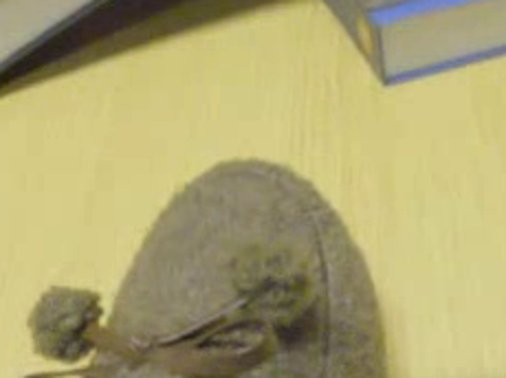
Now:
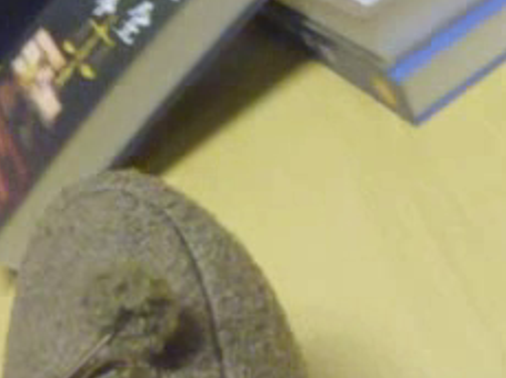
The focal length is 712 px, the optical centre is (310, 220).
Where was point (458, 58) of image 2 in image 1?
[461, 28]
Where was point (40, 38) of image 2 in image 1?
out of view
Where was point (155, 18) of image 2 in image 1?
out of view
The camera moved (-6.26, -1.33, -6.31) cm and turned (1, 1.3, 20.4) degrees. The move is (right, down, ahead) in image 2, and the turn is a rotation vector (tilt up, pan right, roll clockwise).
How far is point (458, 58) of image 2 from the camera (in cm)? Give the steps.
In image 1: (461, 28)
Lens distortion: too large to triangulate
Estimated depth ≈ 39.6 cm
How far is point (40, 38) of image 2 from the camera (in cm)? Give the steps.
In image 1: out of view, so can't triangulate
Estimated depth ≈ 46.7 cm
